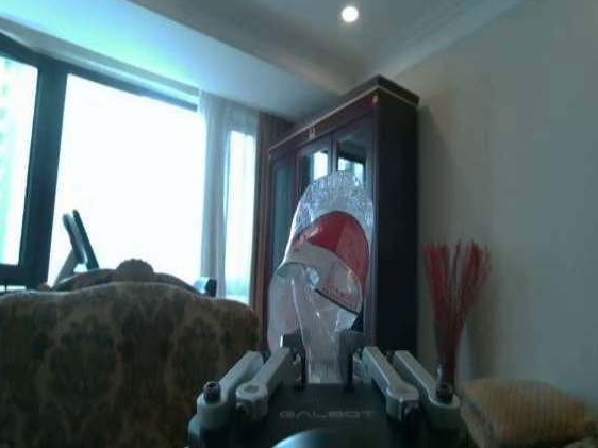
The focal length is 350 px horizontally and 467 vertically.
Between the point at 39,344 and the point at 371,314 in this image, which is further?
the point at 371,314

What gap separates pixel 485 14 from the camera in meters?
2.136

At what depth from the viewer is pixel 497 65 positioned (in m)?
2.044

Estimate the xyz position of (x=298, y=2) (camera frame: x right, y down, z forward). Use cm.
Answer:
(-0.2, -118.0, 247.5)

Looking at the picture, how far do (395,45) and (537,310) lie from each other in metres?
1.779

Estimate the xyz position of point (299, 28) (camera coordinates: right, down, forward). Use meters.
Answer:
(0.006, -1.150, 2.725)

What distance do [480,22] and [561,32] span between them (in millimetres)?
483

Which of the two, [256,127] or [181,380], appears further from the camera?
[256,127]

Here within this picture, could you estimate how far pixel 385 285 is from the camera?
87.05 inches

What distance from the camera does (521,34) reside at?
1943mm

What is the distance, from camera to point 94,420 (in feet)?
3.511

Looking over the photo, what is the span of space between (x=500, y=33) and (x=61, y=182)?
3.414m

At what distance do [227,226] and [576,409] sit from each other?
2.815 metres

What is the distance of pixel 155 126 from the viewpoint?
3.407m

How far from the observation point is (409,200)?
2.384 meters

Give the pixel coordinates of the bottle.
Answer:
[326,267]

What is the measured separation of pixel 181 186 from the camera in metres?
3.508

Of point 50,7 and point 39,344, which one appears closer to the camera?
point 39,344
